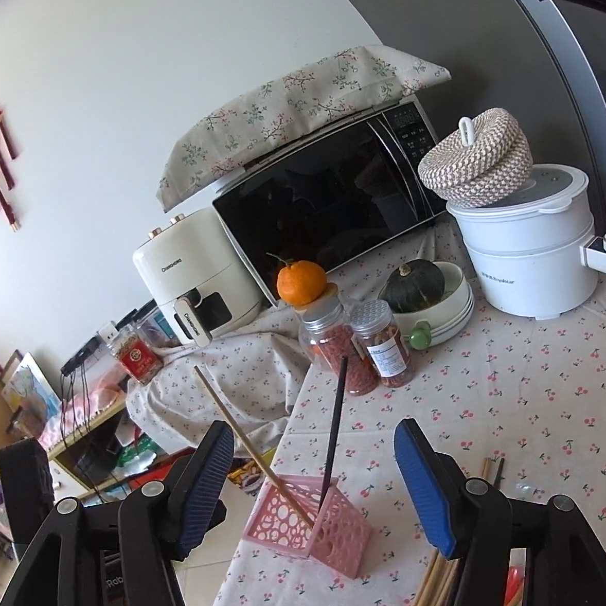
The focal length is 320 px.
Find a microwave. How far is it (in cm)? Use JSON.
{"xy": [340, 190], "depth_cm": 54.7}
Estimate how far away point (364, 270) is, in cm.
65.7
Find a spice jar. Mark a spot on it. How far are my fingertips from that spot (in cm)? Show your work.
Where the fingertips would meet: at (318, 432), depth ≈ 12.9 cm
Spice jar: at (374, 327), depth ≈ 40.1 cm
Ahead = object depth − fingertip depth = 40.1 − 12.9 = 27.2 cm
Right of the fingertips ≈ 7.4 cm
Down from the fingertips ≈ -5.8 cm
Distance = √(ahead² + right² + down²) = √(27.2² + 7.4² + (-5.8)²) = 28.8 cm
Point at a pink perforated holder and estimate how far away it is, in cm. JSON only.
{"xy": [337, 540], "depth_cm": 24.4}
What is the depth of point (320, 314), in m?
0.421
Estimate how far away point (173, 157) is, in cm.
44.9
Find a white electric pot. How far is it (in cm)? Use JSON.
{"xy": [537, 255], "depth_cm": 31.7}
